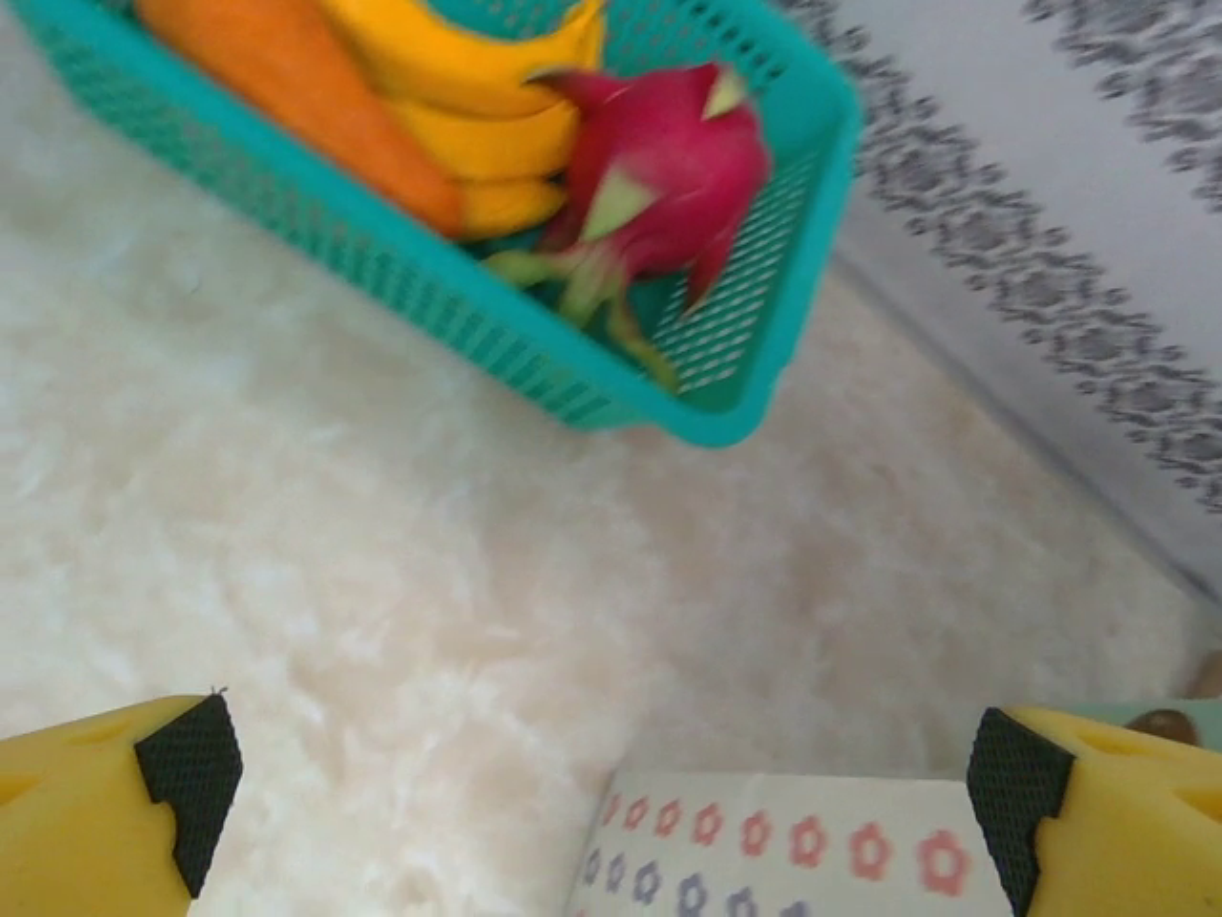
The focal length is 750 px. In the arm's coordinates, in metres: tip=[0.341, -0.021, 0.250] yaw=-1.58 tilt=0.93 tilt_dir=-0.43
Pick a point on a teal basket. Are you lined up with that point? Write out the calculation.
Teal basket: pixel (732, 352)
Going straight down, the gripper lands at: (308, 742)
Offset right in the image ≈ 0.143 m
Offset up in the image ≈ 0.164 m
Image right, in the arm's axes = (cos(yaw), sin(yaw)) = (cos(-1.58), sin(-1.58)) = (-0.009, -1.000)
Image up, in the arm's axes = (-sin(yaw), cos(yaw)) = (1.000, -0.009)
Move = offset right × image right + offset up × image up = 0.143 × (-0.009, -1.000) + 0.164 × (1.000, -0.009) = (0.163, -0.144) m
New position = tip + move = (0.341, -0.021) + (0.163, -0.144) = (0.504, -0.165) m
Length of the move = √(0.163² + (-0.144)²) = 0.217 m
Lined up (within 0.02 m)? 0.217 ≥ 0.02, so no
